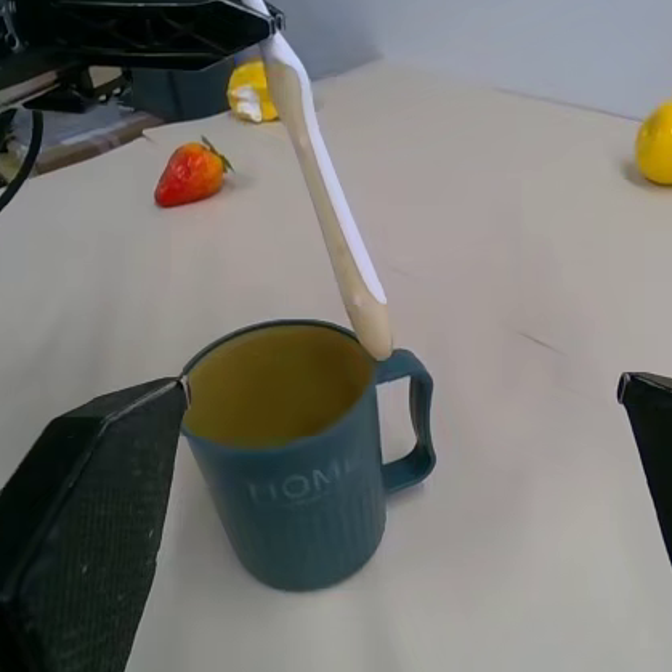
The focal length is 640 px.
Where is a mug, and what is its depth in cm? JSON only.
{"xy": [315, 467], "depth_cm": 21.5}
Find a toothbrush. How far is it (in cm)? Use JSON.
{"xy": [361, 287], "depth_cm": 20.8}
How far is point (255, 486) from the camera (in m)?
0.216
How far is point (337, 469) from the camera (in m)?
0.222
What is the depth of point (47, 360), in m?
0.419
